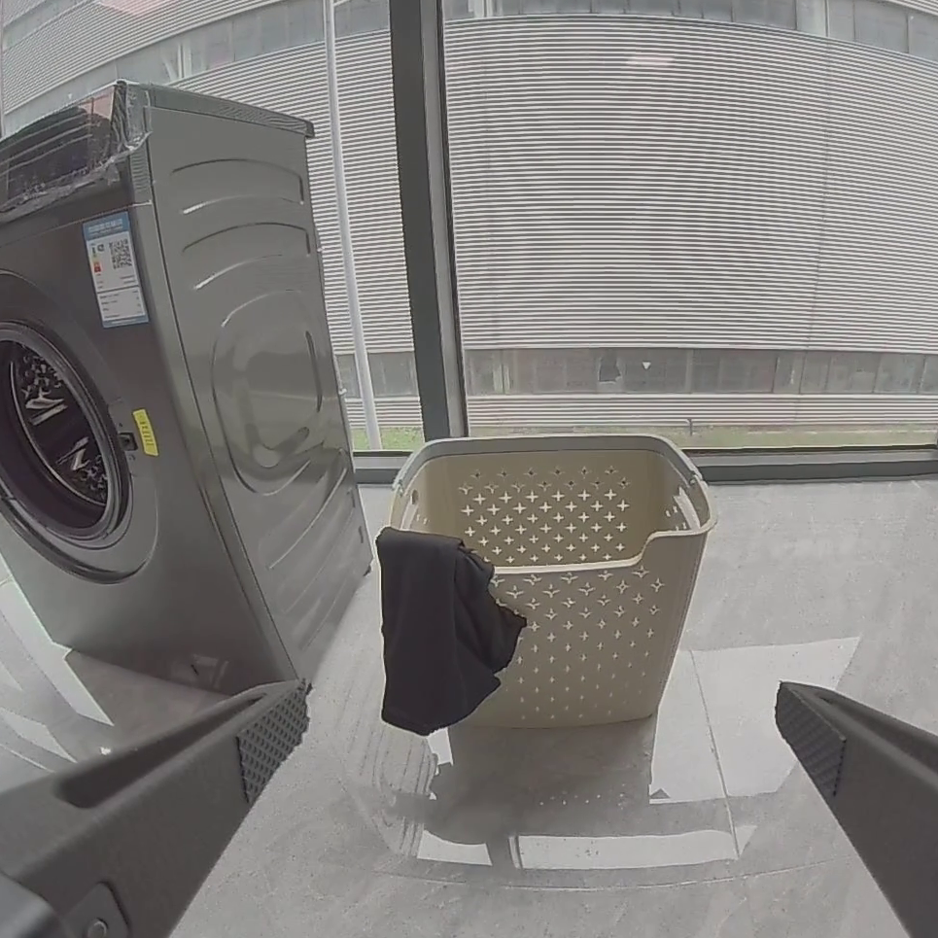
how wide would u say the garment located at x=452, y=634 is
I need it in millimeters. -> roughly 155 millimeters
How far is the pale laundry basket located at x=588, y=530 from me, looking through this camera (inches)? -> Somewhere near 30.9 inches.
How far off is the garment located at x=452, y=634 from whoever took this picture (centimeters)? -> 49.8 centimeters or so.
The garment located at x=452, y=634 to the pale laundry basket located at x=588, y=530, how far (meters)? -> Looks like 0.340 meters.
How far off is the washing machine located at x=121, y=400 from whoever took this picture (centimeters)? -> It's roughly 46.5 centimeters from the lens.
